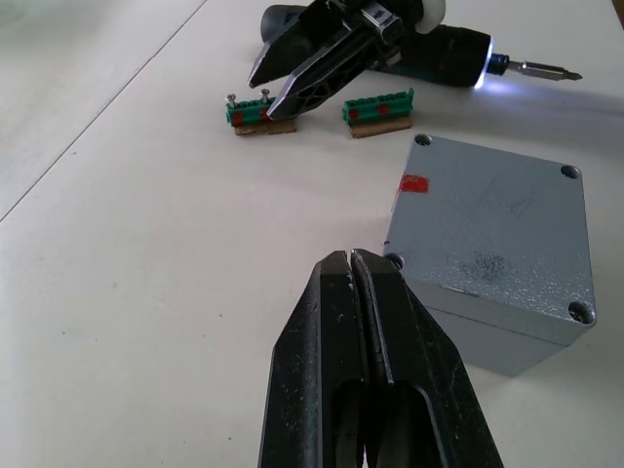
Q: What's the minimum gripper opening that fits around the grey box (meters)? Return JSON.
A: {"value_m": 0.070}
